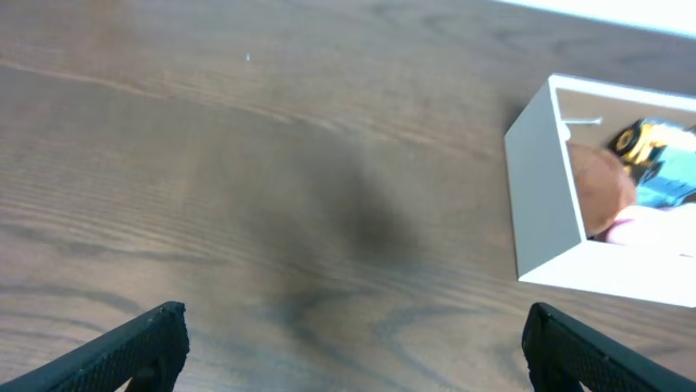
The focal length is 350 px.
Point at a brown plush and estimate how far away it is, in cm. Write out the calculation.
Location: (605, 185)
Edges: (597, 147), (613, 221)
Span in pixels = sqrt((613 - 597)^2 + (221 - 147)^2) = 76 px
Actual span ≈ 7.1 cm
Depth = focal length * actual span / span in pixels = 350 * 7.1 / 76 = 32.7 cm
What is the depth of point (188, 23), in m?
0.49
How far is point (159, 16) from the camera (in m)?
0.49
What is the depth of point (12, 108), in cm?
39.6
